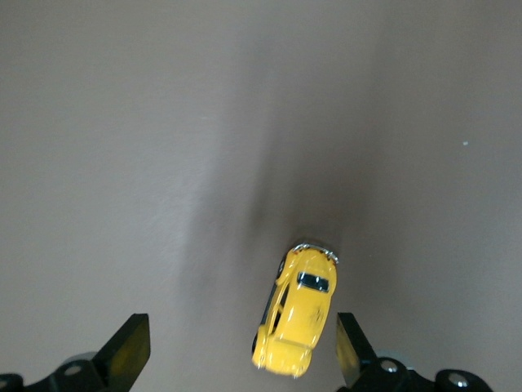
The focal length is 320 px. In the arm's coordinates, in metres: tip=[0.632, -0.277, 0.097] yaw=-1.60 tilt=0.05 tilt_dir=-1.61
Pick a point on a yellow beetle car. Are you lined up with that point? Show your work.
Yellow beetle car: at (296, 314)
Where the gripper would land: (244, 264)
Offset right in the picture ≈ 0.036 m
Offset up in the picture ≈ -0.026 m
Picture right, in the arm's axes = (cos(yaw), sin(yaw)) = (cos(-1.60), sin(-1.60)) = (-0.029, -1.000)
Picture up, in the arm's axes = (-sin(yaw), cos(yaw)) = (1.000, -0.029)
Move = offset right * picture right + offset up * picture up = 0.036 * (-0.029, -1.000) + (-0.026) * (1.000, -0.029) = (-0.027, -0.035) m
Target = tip + move = (0.632, -0.277) + (-0.027, -0.035) = (0.605, -0.312) m
Distance to move = sqrt((-0.027)^2 + (-0.035)^2) = 0.044 m
Lined up (within 0.02 m)? 0.044 >= 0.02, so no
